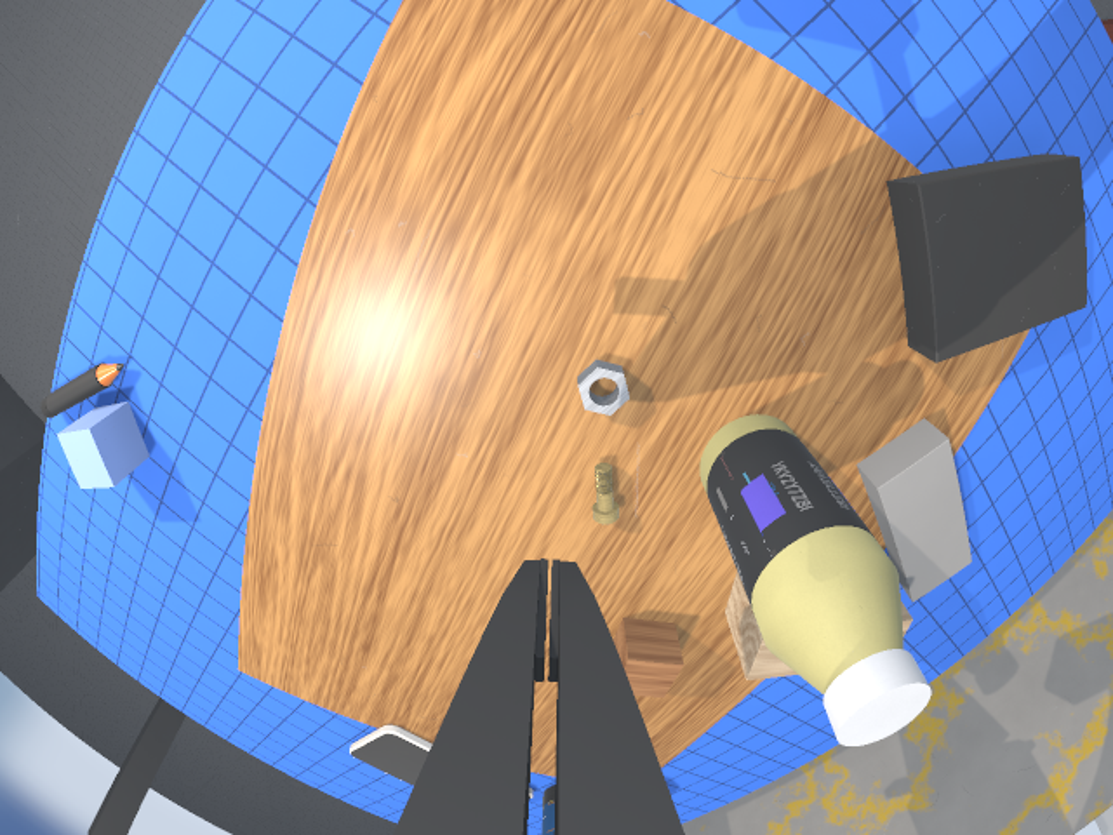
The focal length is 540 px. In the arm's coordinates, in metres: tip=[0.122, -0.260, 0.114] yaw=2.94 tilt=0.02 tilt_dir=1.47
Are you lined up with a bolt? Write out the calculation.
Bolt: at (604, 496)
Spot straight below the gripper: (553, 438)
Gap right in the image ~ 0.023 m
Gap up in the image ~ -0.024 m
Image right, in the arm's axes = (cos(yaw), sin(yaw)) = (cos(2.94), sin(2.94)) = (-0.980, 0.200)
Image up, in the arm's axes = (-sin(yaw), cos(yaw)) = (-0.200, -0.980)
Move = gap right * image right + gap up * image up = 0.023 * (-0.980, 0.200) + (-0.024) * (-0.200, -0.980) = (-0.018, 0.028) m
New position = tip + move = (0.122, -0.260) + (-0.018, 0.028) = (0.104, -0.232) m
Length of the move = sqrt((-0.018)**2 + 0.028**2) = 0.033 m
Lined up (within 0.02 m)? 0.033 >= 0.02, so no
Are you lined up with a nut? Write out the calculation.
Nut: at (606, 400)
Spot straight below the gripper: (553, 438)
Gap right in the image ~ 0.021 m
Gap up in the image ~ 0.021 m
Image right, in the arm's axes = (cos(yaw), sin(yaw)) = (cos(2.94), sin(2.94)) = (-0.980, 0.200)
Image up, in the arm's axes = (-sin(yaw), cos(yaw)) = (-0.200, -0.980)
Move = gap right * image right + gap up * image up = 0.021 * (-0.980, 0.200) + 0.021 * (-0.200, -0.980) = (-0.025, -0.016) m
New position = tip + move = (0.122, -0.260) + (-0.025, -0.016) = (0.097, -0.276) m
Length of the move = sqrt((-0.025)**2 + (-0.016)**2) = 0.030 m
Lined up (within 0.02 m)? 0.030 >= 0.02, so no
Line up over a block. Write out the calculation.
Block: at (919, 507)
Spot straight below the gripper: (553, 438)
Gap right in the image ~ 0.186 m
Gap up in the image ~ -0.022 m
Image right, in the arm's axes = (cos(yaw), sin(yaw)) = (cos(2.94), sin(2.94)) = (-0.980, 0.200)
Image up, in the arm's axes = (-sin(yaw), cos(yaw)) = (-0.200, -0.980)
Move = gap right * image right + gap up * image up = 0.186 * (-0.980, 0.200) + (-0.022) * (-0.200, -0.980) = (-0.178, 0.059) m
New position = tip + move = (0.122, -0.260) + (-0.178, 0.059) = (-0.056, -0.201) m
Length of the move = sqrt((-0.178)**2 + 0.059**2) = 0.188 m
Already lined up (within 0.02 m)? 0.188 >= 0.02, so no
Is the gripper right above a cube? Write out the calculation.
Cube: at (649, 654)
Spot straight below the gripper: (553, 438)
Gap right in the image ~ 0.054 m
Gap up in the image ~ -0.115 m
Image right, in the arm's axes = (cos(yaw), sin(yaw)) = (cos(2.94), sin(2.94)) = (-0.980, 0.200)
Image up, in the arm's axes = (-sin(yaw), cos(yaw)) = (-0.200, -0.980)
Move = gap right * image right + gap up * image up = 0.054 * (-0.980, 0.200) + (-0.115) * (-0.200, -0.980) = (-0.030, 0.124) m
New position = tip + move = (0.122, -0.260) + (-0.030, 0.124) = (0.092, -0.136) m
Length of the move = sqrt((-0.030)**2 + 0.124**2) = 0.128 m
Lined up (within 0.02 m)? 0.128 >= 0.02, so no
